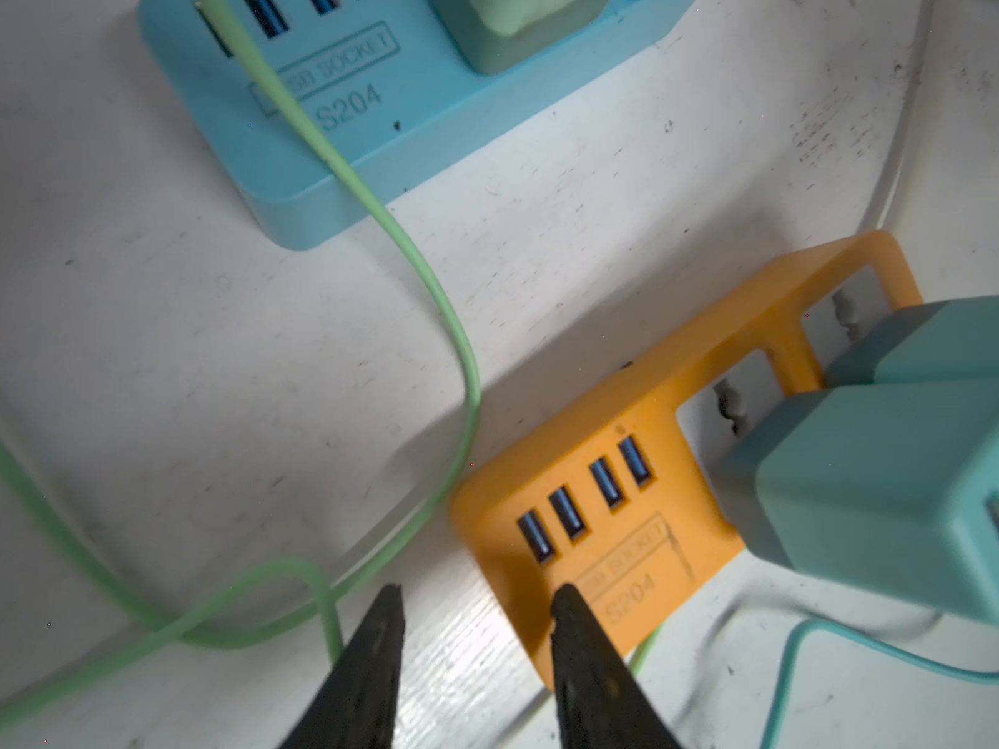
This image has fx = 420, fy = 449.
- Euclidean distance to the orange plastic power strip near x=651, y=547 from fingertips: 4.6 centimetres
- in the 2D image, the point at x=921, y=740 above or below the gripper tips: below
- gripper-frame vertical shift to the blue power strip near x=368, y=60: up 10.3 centimetres
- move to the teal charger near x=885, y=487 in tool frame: right 7.2 centimetres; up 3.6 centimetres; back 0.5 centimetres
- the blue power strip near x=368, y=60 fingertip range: 11.7 centimetres
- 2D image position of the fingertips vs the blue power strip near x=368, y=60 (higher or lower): lower
